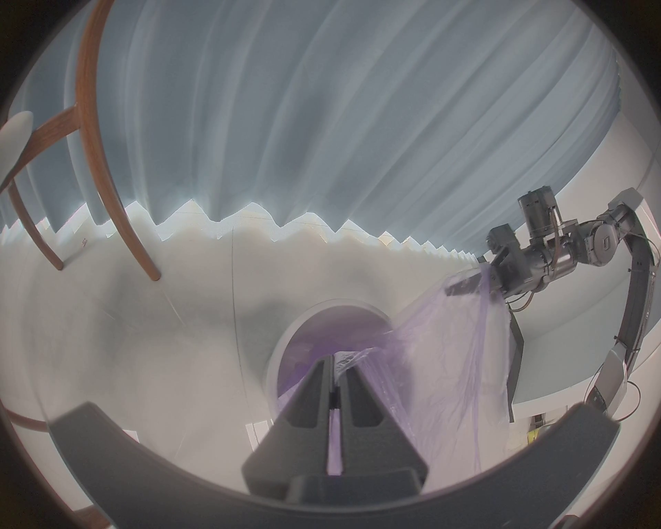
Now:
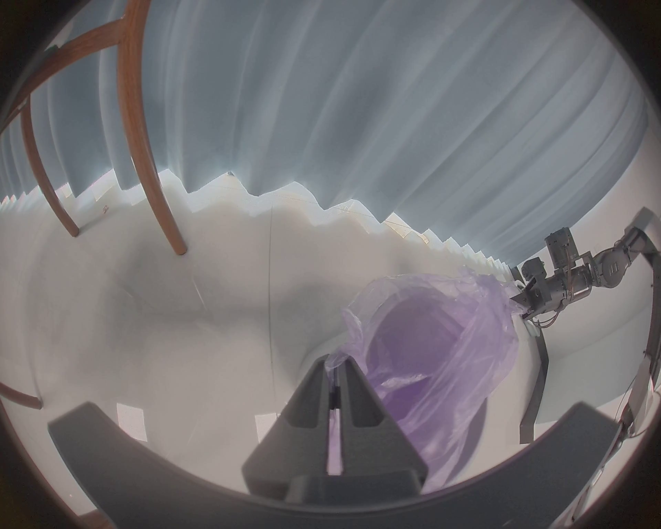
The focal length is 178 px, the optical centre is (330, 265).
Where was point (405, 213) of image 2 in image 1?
[359, 220]
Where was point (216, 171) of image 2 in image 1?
[179, 201]
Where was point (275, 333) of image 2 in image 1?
[243, 342]
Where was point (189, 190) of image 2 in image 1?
[156, 222]
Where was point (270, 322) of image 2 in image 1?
[238, 333]
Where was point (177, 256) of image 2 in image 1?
[152, 281]
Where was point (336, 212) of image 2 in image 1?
[294, 226]
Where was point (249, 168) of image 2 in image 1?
[208, 197]
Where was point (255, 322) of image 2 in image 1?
[225, 334]
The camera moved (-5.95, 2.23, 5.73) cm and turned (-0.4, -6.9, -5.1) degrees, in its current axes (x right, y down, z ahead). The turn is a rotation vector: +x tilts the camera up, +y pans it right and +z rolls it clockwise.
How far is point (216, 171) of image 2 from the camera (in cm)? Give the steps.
Same point in image 1: (179, 201)
Lens distortion: too large to triangulate
Depth ~ 36.9 cm
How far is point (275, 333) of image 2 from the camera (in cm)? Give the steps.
Same point in image 1: (243, 342)
Lens distortion: too large to triangulate
Depth ~ 31.9 cm
